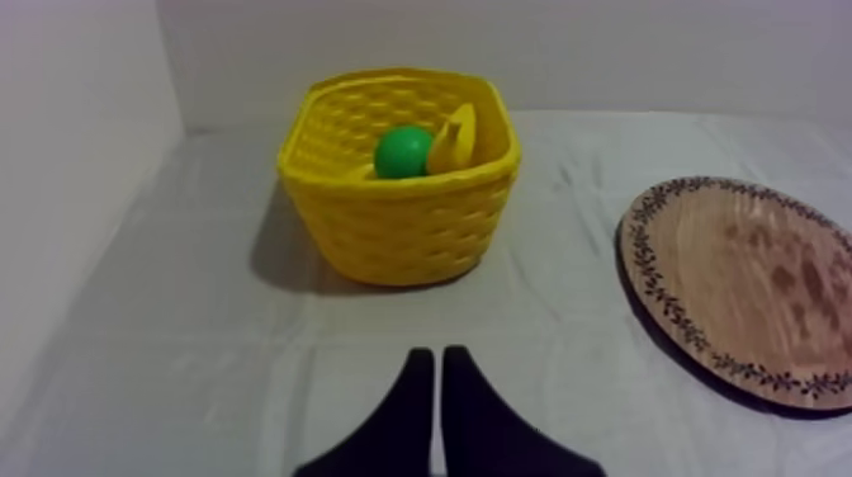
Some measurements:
10 cm wide hole, the woven yellow basket at (400, 216) pass or not
(yes/no) No.
Compare the depth of the round green fruit at (406, 152) and the woven yellow basket at (400, 216); which is closer to the camera? Tell me briefly. The woven yellow basket is nearer the lens.
How much distance separates the camera from the smooth curved banana at (454, 137) in cm? Tell me briefly. That's 44.5 cm.
